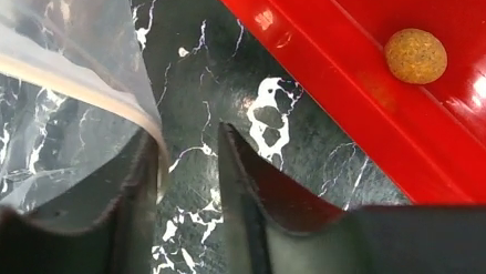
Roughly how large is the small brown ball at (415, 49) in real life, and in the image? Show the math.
Actual size ≈ 2.2 cm
Edges: (415, 29), (415, 83)
Apparent size = 83 - 29 = 54 px
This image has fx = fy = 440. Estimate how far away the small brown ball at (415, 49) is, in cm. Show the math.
Distance from the camera = focal length * actual size / apparent size = 440 * 2.2 / 54 = 17.9 cm
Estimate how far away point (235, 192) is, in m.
0.093
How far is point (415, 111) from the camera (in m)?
0.160
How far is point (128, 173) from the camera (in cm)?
9.7
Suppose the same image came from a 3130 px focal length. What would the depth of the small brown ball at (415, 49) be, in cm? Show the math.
Distance from the camera = focal length * actual size / apparent size = 3130 * 2.2 / 54 = 127.5 cm
